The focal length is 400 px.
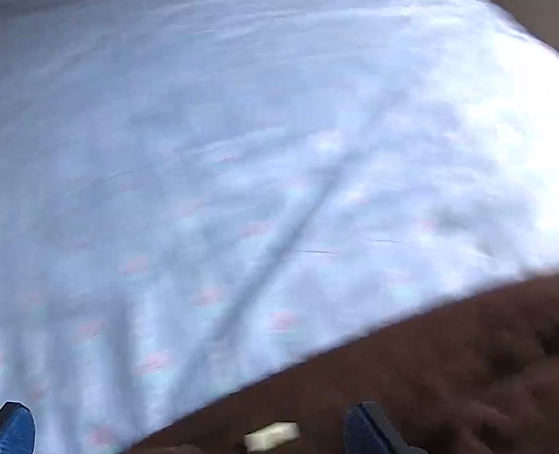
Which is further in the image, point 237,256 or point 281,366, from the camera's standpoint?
point 237,256

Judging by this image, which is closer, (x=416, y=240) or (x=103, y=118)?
(x=416, y=240)

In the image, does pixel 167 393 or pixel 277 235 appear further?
pixel 277 235

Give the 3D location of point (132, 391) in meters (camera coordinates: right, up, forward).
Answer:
(-0.100, -0.114, 0.243)

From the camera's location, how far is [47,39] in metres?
0.58

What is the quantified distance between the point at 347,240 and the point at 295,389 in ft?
0.46

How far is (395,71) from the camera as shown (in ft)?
1.66

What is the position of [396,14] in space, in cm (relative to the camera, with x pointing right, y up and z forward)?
(24.1, 40.5, 65.2)

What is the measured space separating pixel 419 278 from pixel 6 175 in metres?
0.43

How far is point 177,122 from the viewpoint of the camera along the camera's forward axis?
0.41 meters

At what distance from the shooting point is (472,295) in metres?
0.29

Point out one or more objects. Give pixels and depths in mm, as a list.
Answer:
- small white label (272, 434): 212 mm
- blue flowered bedsheet (168, 168): 366 mm

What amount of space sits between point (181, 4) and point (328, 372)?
665 millimetres

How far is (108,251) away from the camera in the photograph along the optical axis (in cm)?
30.8

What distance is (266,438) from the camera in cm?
21.0

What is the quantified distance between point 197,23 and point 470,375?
1.955ft

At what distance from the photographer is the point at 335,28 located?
0.58m

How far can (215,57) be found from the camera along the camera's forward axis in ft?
1.63
